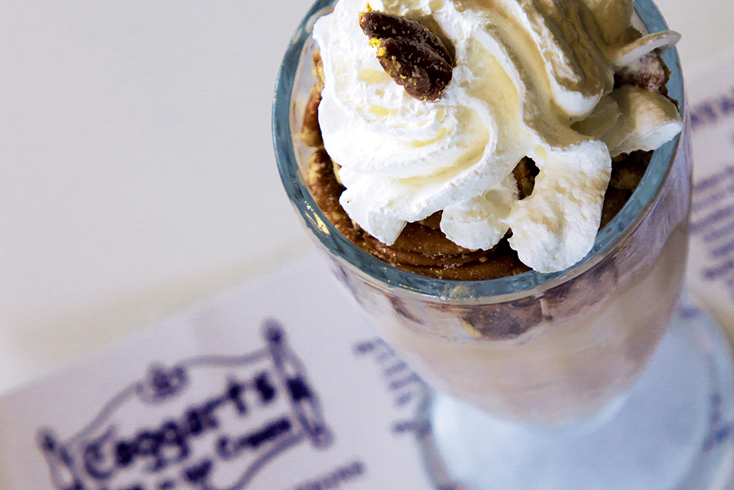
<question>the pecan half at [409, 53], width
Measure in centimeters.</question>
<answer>1.3 centimeters</answer>
